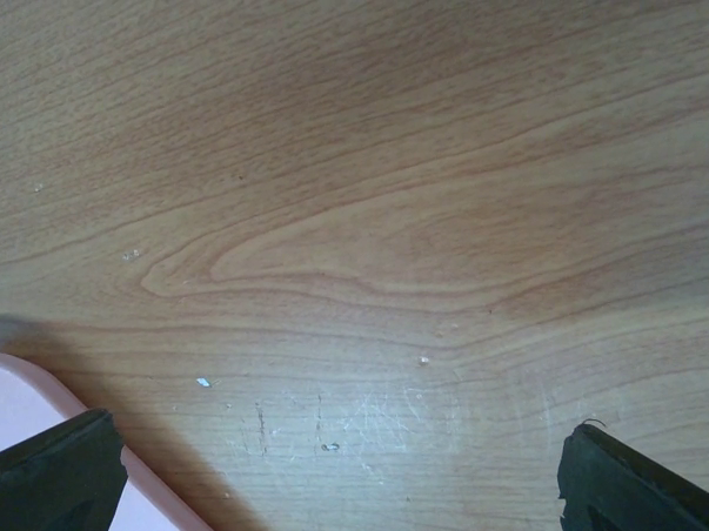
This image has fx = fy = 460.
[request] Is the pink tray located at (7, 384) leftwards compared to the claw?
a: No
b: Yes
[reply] b
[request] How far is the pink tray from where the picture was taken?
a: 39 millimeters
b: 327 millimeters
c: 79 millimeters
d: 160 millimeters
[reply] d
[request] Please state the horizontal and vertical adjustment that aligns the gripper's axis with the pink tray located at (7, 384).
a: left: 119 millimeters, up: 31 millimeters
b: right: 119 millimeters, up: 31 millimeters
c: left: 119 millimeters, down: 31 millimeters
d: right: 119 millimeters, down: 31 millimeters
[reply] c
